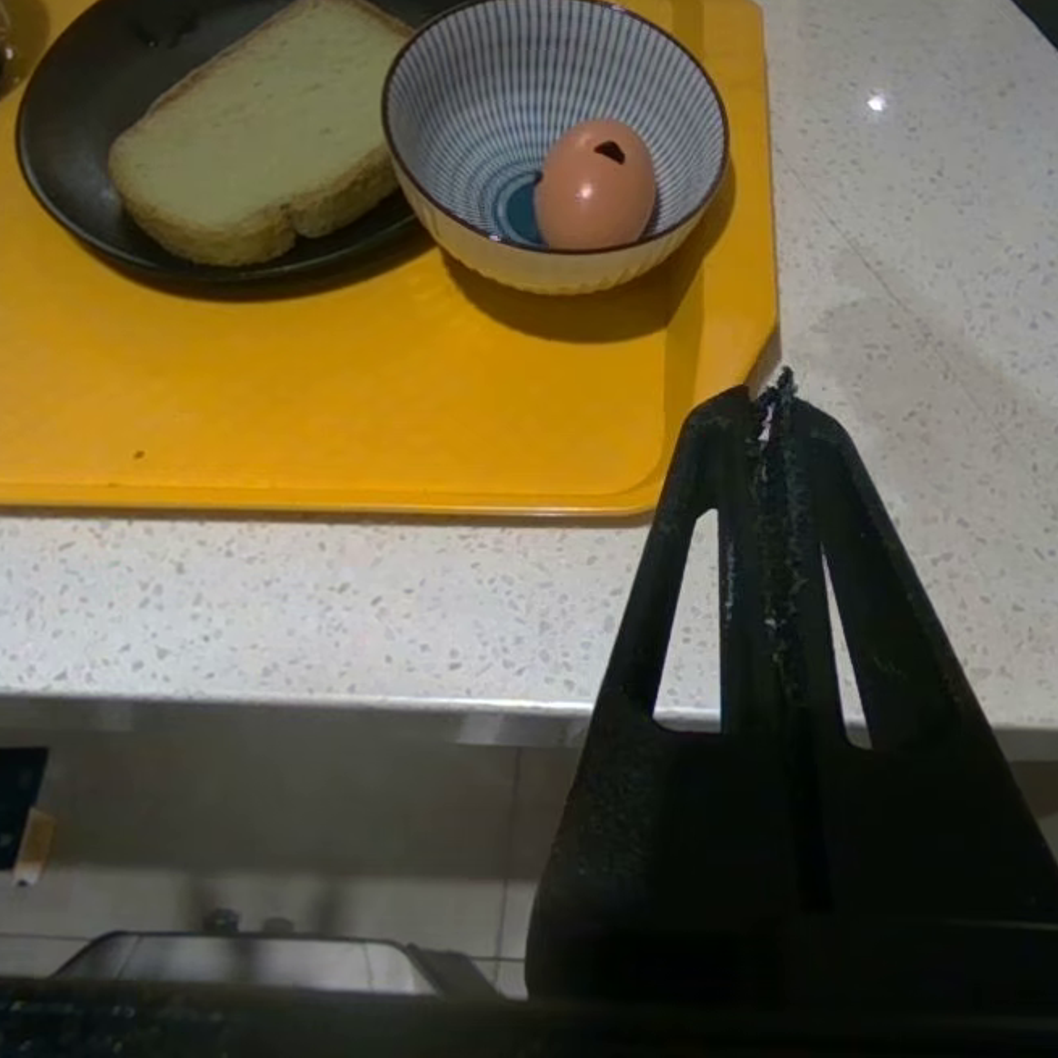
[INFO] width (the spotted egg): 0.042 metres.
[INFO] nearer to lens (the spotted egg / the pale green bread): The spotted egg.
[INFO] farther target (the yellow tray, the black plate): The black plate.
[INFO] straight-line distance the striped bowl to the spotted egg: 0.064 metres.
